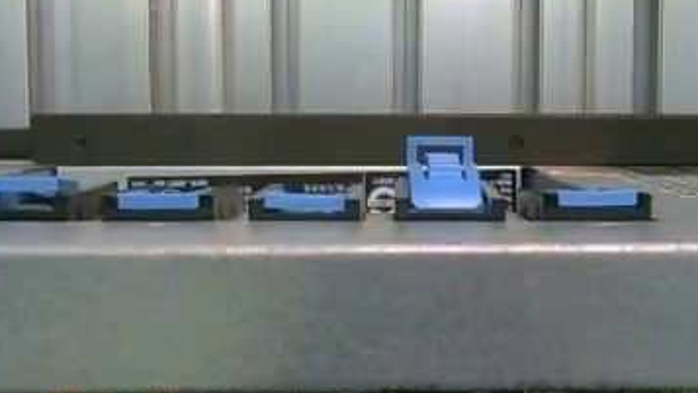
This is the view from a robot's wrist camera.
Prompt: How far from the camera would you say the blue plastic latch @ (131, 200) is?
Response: approx. 106 millimetres

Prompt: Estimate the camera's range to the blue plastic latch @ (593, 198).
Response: approx. 108 millimetres

